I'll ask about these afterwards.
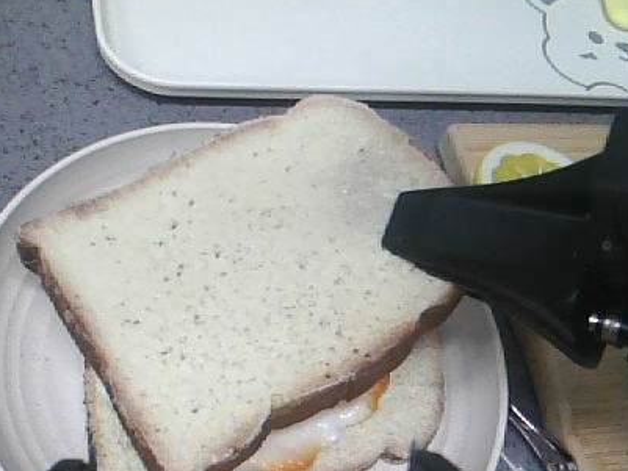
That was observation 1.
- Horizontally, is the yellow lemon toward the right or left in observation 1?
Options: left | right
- right
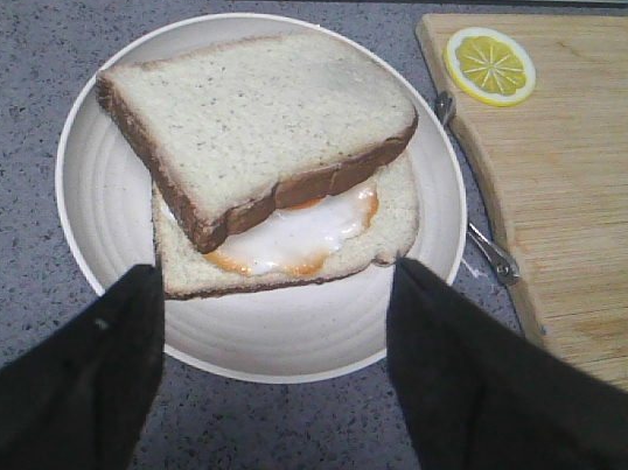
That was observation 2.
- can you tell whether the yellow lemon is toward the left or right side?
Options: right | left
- right
